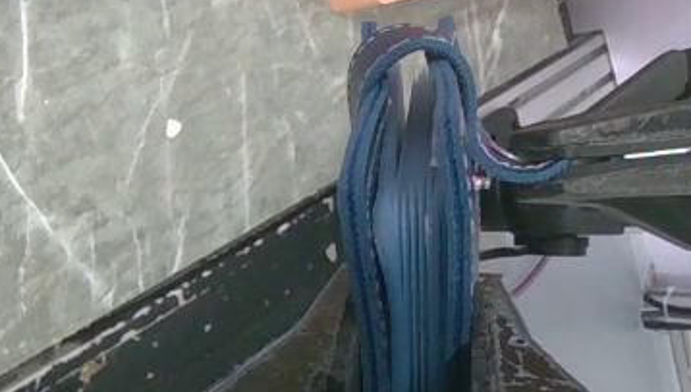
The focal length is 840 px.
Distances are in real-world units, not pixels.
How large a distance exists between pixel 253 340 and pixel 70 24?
0.20 metres

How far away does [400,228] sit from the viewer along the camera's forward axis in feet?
0.43

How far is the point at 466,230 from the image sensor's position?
13.3cm

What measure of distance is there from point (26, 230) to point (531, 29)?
0.47 m

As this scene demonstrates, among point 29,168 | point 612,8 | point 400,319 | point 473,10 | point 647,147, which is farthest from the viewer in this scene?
point 612,8

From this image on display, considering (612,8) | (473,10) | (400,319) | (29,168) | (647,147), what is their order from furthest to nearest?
(612,8) > (473,10) > (29,168) > (647,147) > (400,319)

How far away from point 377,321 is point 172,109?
0.38 metres

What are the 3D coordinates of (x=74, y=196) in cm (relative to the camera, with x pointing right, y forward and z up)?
(-13.1, 43.2, 0.0)

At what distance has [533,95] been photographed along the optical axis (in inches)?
28.36

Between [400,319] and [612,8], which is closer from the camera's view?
[400,319]

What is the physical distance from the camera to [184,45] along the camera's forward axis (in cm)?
47.7

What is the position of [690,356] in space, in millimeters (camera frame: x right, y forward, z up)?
(408, 942, -190)

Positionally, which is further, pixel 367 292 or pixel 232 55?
pixel 232 55

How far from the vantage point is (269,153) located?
0.52 metres

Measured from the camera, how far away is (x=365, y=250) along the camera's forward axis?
0.13m

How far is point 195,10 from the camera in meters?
0.48

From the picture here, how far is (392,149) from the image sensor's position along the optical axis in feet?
0.45

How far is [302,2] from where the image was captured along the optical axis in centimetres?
53.7

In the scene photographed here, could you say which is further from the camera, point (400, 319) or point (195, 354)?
point (195, 354)

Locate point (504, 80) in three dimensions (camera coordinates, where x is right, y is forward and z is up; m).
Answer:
(0.136, 0.690, 0.098)

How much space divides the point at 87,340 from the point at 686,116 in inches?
13.84

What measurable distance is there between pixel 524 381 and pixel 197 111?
0.41 meters

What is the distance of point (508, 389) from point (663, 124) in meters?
0.09
